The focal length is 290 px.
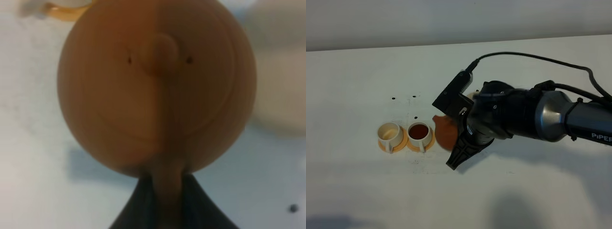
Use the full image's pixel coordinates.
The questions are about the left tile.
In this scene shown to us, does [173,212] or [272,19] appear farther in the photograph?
[272,19]

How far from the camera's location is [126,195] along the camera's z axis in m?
0.20

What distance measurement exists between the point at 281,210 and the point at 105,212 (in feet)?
0.44

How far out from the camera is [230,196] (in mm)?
215

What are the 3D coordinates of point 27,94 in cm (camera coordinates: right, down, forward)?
(-8.1, -1.4, 18.9)

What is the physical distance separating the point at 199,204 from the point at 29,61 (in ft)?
0.50

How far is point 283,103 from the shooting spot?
210 millimetres

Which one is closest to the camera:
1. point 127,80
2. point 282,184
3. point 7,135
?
point 127,80

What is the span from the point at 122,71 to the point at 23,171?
0.346 ft

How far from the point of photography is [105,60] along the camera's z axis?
133mm

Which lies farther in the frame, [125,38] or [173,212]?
[125,38]

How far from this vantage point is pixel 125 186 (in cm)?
20.1

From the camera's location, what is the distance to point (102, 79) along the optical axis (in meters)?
0.13

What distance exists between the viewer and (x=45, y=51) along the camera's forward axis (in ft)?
0.62

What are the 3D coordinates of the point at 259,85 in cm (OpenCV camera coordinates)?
(7.8, -2.2, 21.0)

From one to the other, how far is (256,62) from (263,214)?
0.374 ft

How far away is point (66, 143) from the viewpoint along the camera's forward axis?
0.19 m
